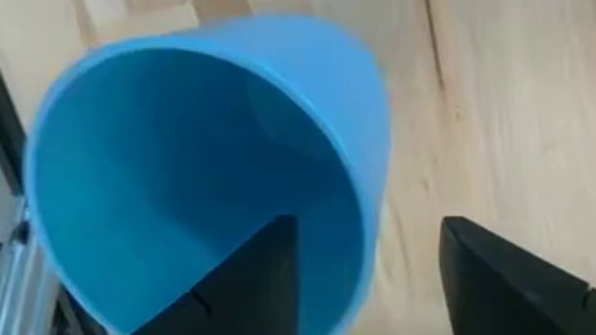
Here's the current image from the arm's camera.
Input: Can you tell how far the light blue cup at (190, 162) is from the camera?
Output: 169 mm.
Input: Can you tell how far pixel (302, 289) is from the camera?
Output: 132 mm.
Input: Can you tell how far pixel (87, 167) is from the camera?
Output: 135 mm.
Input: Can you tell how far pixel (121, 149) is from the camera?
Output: 144 mm.
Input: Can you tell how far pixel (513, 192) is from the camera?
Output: 201 mm.
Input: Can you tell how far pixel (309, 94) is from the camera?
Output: 102 mm.
